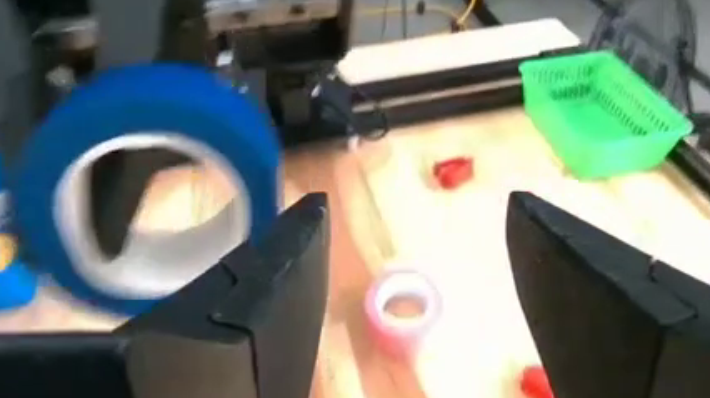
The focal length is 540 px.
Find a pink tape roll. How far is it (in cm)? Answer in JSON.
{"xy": [400, 333], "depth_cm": 38.9}
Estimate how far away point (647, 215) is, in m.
0.50
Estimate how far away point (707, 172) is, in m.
0.53
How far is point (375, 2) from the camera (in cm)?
277.2
